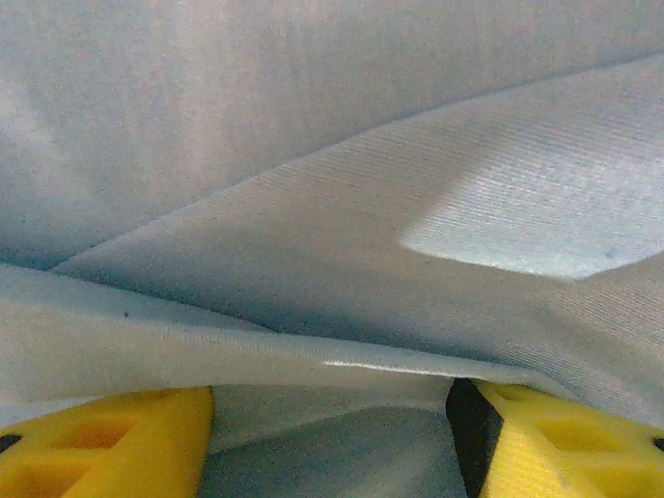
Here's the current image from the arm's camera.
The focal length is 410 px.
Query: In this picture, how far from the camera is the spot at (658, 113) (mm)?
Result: Depth: 77 mm.
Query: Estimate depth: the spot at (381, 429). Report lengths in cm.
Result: It's roughly 9.5 cm from the lens.
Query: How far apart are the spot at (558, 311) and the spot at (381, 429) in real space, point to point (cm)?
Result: Best guess: 4.8 cm.
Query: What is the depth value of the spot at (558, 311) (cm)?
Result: 8.9 cm or so.
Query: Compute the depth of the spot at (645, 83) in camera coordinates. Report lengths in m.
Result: 0.076 m.
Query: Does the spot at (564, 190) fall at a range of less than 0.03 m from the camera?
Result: nope
